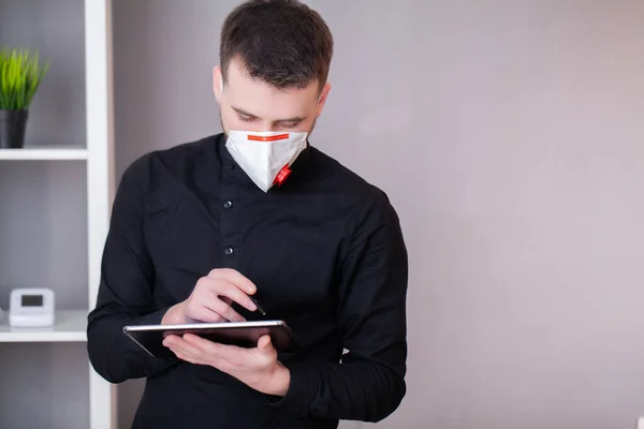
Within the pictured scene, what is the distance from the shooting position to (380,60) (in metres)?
2.76

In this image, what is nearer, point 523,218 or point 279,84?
point 279,84

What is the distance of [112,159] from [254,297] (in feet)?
2.62

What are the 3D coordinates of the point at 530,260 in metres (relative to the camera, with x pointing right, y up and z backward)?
(0.65, -0.14, -2.86)

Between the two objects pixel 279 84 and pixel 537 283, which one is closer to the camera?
pixel 279 84

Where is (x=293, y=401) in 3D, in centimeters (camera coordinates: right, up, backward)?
(-5, -35, -170)

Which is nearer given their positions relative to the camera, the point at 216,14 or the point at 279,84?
the point at 279,84

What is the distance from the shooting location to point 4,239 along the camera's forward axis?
8.76ft

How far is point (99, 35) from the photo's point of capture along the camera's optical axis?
2291 millimetres

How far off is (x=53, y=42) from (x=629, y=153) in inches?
69.6

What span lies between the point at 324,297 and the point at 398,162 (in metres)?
1.06

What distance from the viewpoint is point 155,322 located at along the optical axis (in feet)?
5.58

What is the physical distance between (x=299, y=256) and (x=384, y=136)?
1.03 meters

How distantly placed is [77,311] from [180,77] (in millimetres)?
741

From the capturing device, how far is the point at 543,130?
2.83 m

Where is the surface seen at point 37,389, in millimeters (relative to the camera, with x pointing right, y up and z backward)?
(-844, -520, -2725)

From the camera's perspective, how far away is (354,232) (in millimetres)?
1838

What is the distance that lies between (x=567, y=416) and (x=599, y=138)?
2.91ft

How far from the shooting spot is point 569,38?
9.25 ft

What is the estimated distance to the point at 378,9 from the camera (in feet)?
9.00

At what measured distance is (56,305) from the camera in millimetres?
2695
